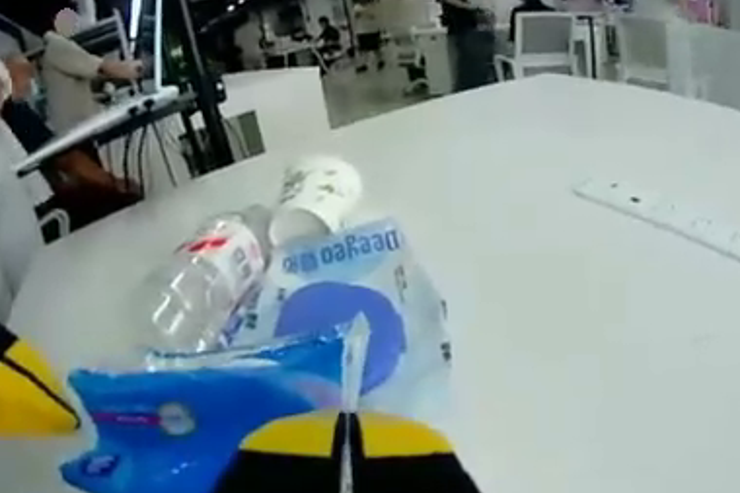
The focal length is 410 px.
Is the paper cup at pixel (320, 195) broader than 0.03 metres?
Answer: yes
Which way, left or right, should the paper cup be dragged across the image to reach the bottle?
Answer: left
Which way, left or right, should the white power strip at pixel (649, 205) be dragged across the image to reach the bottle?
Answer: left
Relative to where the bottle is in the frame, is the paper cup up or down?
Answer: up
